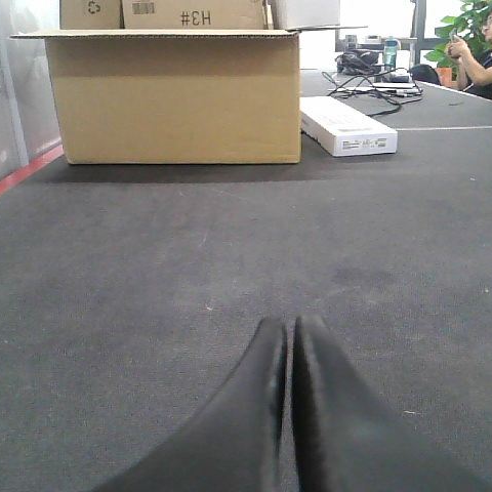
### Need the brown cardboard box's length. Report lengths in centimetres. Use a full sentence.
The physical length of the brown cardboard box comes to roughly 44.2 cm.

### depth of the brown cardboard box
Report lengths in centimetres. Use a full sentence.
The distance between the lens and the brown cardboard box is 92.4 cm.

